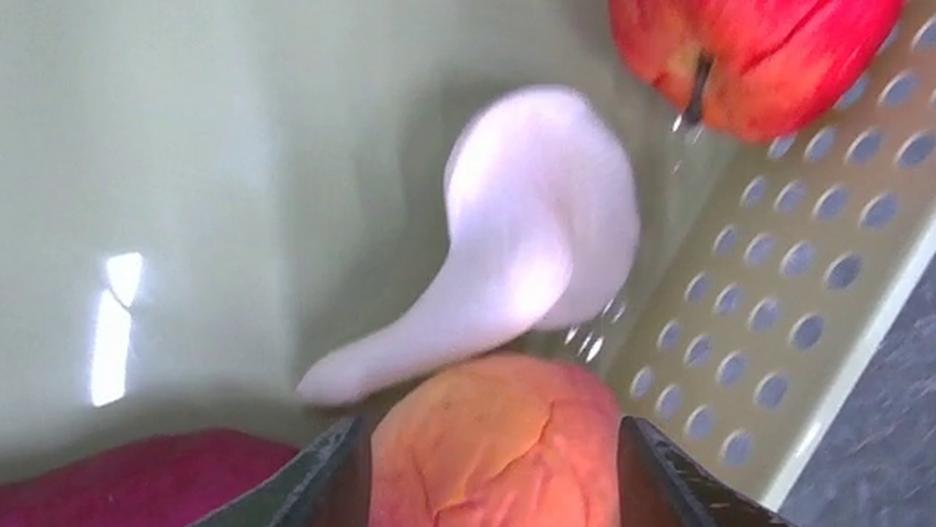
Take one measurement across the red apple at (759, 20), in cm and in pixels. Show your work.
True span ≈ 6.2 cm
Edges: (609, 20), (896, 20)
Span in the image = 896 − 609 = 287 px
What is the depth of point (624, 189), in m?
0.203
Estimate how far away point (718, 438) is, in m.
0.175
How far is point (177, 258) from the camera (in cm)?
19.9
